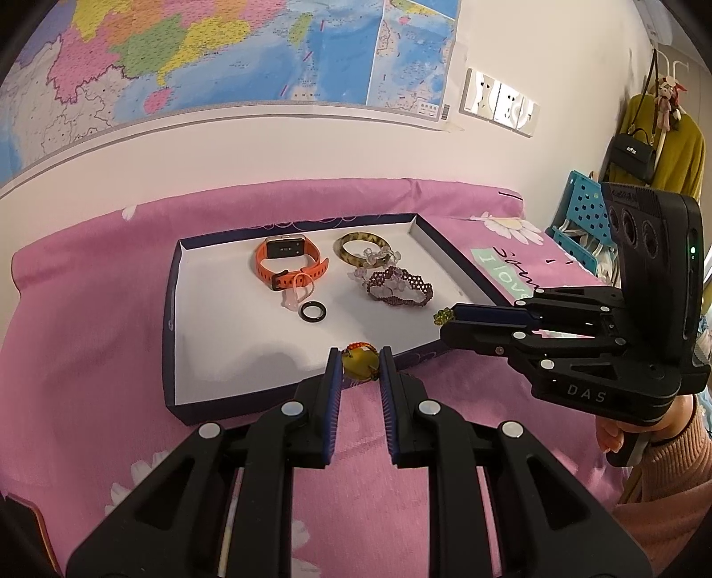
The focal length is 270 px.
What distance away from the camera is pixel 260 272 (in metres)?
0.25

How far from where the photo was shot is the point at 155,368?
0.559 ft

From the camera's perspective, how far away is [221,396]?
0.17 metres

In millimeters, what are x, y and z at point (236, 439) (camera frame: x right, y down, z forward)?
(-35, 44, 65)

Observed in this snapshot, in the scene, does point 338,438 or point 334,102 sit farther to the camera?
point 334,102

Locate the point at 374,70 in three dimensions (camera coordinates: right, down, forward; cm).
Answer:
(2.3, -30.1, 29.1)

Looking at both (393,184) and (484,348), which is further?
(393,184)

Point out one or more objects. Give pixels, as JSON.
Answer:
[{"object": "shallow white-lined tray", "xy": [177, 320]}, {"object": "pink cloth", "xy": [89, 311]}]

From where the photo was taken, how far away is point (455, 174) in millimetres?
475

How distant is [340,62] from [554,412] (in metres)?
0.47

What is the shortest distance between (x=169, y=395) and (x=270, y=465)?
130 mm

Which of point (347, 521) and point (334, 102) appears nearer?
point (347, 521)

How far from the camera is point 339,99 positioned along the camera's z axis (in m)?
0.31

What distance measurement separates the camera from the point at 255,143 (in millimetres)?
305

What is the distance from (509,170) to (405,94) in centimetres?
34.3

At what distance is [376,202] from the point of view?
1.362 ft

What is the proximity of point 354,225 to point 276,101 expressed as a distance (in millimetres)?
196

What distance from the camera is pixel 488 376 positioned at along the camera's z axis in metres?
0.21
